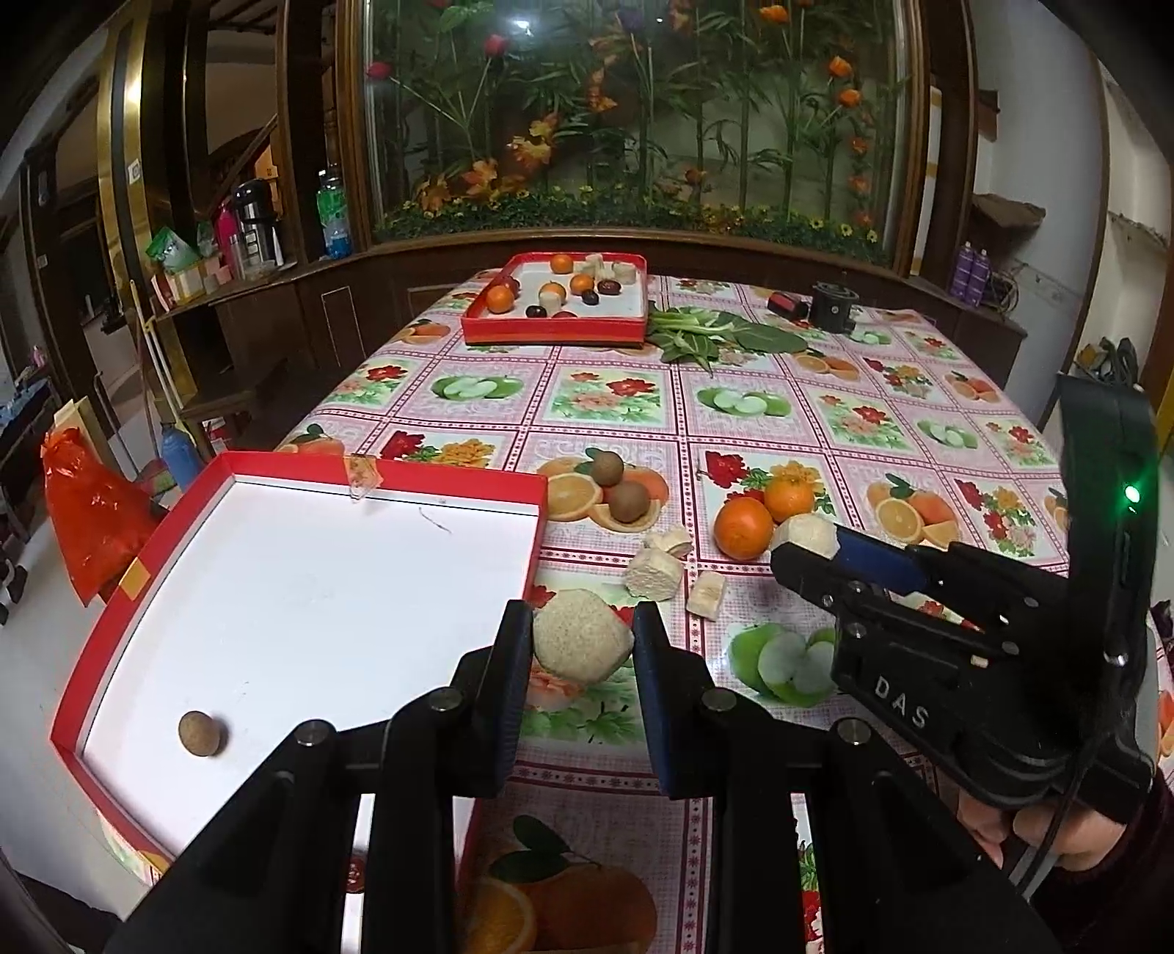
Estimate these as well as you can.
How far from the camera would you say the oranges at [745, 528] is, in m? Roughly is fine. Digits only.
0.23

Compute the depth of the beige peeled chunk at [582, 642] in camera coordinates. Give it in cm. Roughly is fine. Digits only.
11

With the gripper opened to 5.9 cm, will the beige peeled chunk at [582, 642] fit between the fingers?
Yes

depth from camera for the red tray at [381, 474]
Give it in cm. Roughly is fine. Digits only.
26

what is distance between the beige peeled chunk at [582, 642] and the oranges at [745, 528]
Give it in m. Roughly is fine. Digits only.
0.15

